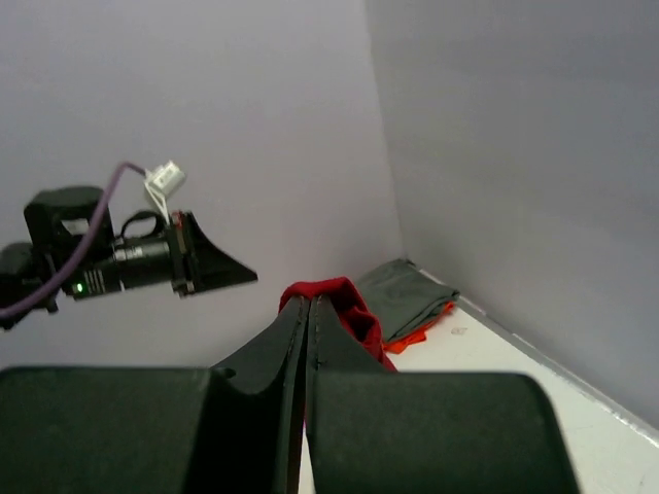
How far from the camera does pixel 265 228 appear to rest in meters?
0.91

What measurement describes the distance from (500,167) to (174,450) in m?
0.73

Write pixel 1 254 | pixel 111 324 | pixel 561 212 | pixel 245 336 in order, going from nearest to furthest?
pixel 1 254 < pixel 561 212 < pixel 111 324 < pixel 245 336

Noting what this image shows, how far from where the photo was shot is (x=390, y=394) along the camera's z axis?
0.107ft

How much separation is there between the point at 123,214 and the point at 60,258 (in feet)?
1.29

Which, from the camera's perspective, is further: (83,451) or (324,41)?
(324,41)

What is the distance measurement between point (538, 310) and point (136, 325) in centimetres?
81.3

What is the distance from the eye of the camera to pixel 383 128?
0.94 metres

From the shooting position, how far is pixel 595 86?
0.48 meters

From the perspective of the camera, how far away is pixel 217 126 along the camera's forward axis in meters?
0.77

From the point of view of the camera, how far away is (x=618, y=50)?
44.7 centimetres

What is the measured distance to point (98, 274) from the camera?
42.1cm

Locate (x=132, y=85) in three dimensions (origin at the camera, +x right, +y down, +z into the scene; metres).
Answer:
(-0.335, -0.284, 0.678)

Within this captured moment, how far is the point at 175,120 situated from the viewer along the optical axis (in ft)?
2.40

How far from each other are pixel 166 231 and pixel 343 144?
0.55 meters

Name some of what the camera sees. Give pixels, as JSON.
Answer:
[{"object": "red cloth", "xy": [349, 306]}]

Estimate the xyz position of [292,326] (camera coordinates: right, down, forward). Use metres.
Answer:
(-0.009, 0.019, 0.103)

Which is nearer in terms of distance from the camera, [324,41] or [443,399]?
[443,399]
